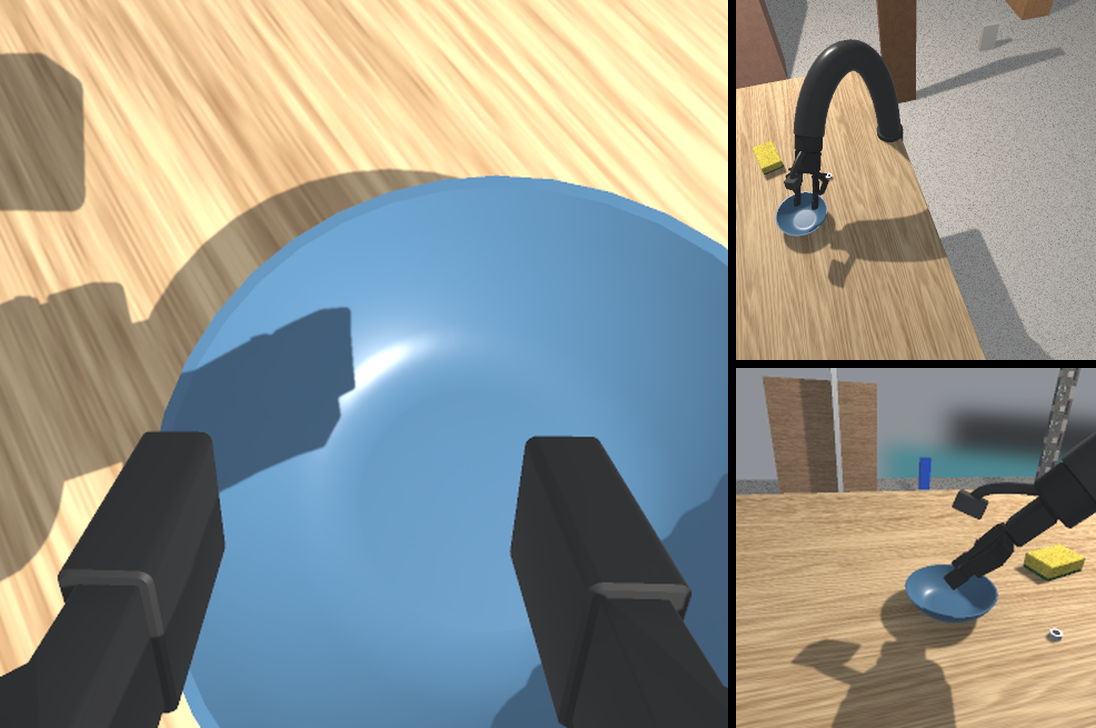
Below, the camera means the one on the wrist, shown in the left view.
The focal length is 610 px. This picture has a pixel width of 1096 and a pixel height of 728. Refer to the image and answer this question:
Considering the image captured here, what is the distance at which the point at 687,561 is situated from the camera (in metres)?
0.142

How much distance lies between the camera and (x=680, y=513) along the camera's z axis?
0.477 ft

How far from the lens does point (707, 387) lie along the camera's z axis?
143 mm

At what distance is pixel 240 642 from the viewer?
0.131 m

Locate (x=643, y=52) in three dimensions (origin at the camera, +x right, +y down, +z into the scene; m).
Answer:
(0.085, -0.095, 0.191)

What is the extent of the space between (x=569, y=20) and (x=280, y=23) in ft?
0.311

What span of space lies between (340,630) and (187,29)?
201mm

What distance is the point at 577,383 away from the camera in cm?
16.0

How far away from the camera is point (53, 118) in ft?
0.682

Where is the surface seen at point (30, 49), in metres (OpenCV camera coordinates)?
(-0.121, -0.115, 0.218)

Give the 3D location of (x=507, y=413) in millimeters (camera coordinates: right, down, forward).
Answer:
(37, 13, 161)

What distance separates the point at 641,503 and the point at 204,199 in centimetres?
15.1

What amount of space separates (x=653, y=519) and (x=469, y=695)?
5.9 cm

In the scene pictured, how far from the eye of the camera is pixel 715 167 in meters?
0.178

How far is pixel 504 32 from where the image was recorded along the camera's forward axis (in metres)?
0.198

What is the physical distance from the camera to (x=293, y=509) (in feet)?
0.505
